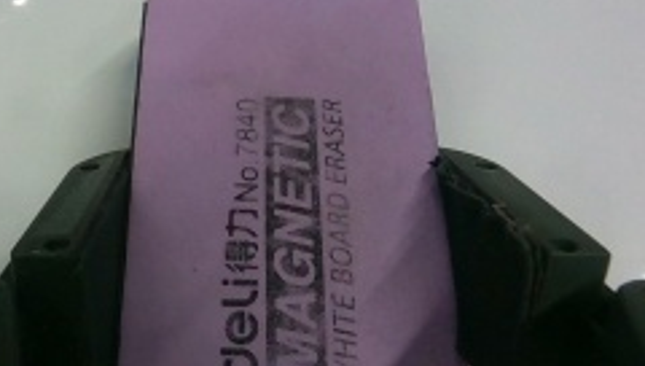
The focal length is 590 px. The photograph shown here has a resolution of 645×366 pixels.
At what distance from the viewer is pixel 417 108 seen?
94 mm

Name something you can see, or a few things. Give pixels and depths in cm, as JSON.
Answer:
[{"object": "purple magnetic whiteboard eraser", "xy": [288, 216], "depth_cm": 8.3}]

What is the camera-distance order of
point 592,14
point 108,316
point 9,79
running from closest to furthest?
1. point 108,316
2. point 9,79
3. point 592,14

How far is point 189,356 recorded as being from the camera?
0.074 meters

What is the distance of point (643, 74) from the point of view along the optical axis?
14.8 cm

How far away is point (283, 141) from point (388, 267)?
0.023 meters

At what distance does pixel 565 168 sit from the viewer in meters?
0.136

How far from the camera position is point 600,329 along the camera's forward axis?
0.230ft

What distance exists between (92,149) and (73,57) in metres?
0.025

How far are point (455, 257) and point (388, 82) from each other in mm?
29

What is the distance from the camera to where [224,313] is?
77mm

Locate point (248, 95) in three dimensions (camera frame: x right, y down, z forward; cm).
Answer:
(-1.2, -1.3, 8.9)

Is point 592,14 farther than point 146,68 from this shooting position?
Yes

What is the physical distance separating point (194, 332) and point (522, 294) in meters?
0.040

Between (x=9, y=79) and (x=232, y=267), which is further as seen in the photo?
(x=9, y=79)

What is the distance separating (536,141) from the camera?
13.7cm

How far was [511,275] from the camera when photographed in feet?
0.240

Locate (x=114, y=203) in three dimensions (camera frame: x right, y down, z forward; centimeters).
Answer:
(-2.8, 0.3, 7.6)
